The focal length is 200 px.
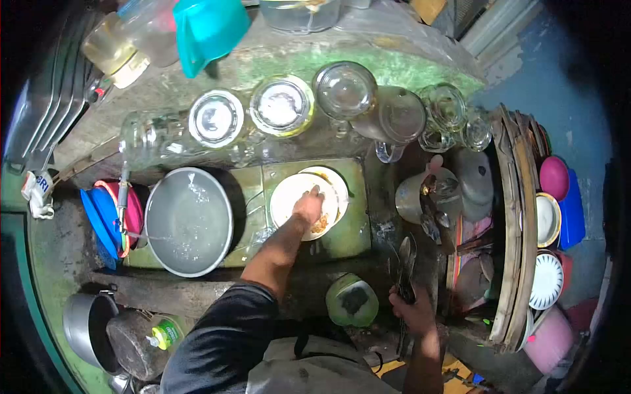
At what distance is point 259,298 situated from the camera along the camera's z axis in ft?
0.879

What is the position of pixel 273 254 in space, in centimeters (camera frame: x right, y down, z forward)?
(-6.9, 8.7, 36.7)

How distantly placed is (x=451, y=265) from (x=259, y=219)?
1.006m

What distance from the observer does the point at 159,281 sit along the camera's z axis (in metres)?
0.545

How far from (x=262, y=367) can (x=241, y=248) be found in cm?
61.1

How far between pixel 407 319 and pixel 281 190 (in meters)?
0.526

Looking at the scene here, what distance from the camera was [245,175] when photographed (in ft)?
2.531

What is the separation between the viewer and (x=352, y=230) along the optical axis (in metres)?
0.790

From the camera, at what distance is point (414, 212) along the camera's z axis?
1.420ft

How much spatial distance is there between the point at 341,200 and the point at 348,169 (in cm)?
16.0

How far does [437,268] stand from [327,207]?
1.428 feet

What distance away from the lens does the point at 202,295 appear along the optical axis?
0.524 m

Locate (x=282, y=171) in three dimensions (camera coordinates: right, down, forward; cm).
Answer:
(-10.9, -14.7, 79.5)

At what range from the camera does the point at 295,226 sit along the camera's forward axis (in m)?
0.511

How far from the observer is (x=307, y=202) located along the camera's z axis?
2.003 feet

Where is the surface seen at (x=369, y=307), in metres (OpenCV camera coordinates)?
(0.174, 0.293, 0.525)

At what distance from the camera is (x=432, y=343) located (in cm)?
28.1
